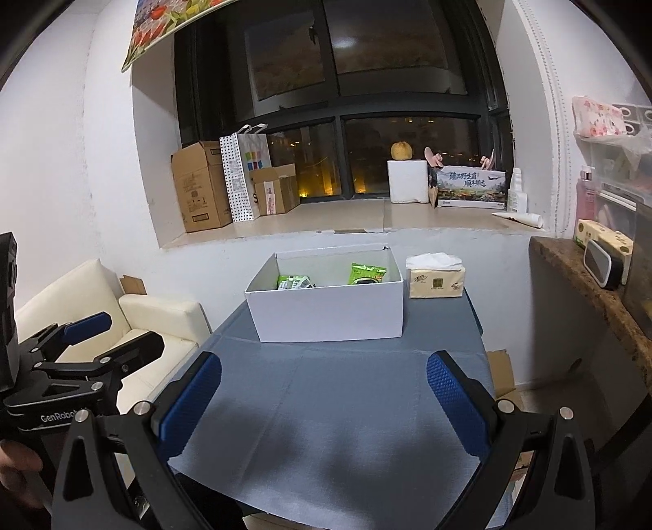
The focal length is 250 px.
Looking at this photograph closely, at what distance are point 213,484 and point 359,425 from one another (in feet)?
0.715

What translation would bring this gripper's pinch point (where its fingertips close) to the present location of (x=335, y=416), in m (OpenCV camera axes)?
(0.019, 0.155, 0.192)

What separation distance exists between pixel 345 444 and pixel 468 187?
0.932m

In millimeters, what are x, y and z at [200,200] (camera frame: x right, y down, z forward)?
(-524, -352, 959)

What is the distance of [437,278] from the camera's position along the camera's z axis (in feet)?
1.710

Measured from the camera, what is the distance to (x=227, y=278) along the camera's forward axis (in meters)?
0.874

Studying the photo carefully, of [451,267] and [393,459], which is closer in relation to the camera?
[393,459]

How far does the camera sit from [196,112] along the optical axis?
1041 millimetres

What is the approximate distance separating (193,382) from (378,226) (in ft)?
2.186

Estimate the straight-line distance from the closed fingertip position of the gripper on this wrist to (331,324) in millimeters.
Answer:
323

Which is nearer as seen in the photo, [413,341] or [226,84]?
[413,341]

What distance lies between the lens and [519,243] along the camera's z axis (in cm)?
56.1

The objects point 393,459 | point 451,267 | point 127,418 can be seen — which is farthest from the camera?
point 451,267

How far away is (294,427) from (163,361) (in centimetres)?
79.0

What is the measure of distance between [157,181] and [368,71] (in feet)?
3.591

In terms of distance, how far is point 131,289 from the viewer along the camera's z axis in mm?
1108

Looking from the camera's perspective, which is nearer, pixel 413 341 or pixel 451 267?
pixel 413 341

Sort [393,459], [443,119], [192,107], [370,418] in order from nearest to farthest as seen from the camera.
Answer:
[393,459] → [370,418] → [443,119] → [192,107]

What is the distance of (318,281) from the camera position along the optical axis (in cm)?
63.6

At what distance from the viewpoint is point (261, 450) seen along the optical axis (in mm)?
277

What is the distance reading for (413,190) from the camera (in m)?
0.917

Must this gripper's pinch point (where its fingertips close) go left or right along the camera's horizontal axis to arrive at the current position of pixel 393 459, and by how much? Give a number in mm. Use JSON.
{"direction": "right", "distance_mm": 88}

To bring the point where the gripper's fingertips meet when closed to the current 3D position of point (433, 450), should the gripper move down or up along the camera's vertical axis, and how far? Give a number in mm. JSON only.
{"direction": "down", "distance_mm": 177}

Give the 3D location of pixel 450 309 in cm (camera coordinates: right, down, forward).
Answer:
(28.5, 6.1, 50.0)

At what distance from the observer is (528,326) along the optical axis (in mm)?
661

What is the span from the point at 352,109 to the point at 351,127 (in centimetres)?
9.7

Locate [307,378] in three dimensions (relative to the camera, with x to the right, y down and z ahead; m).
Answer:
(-0.024, 0.159, 0.393)
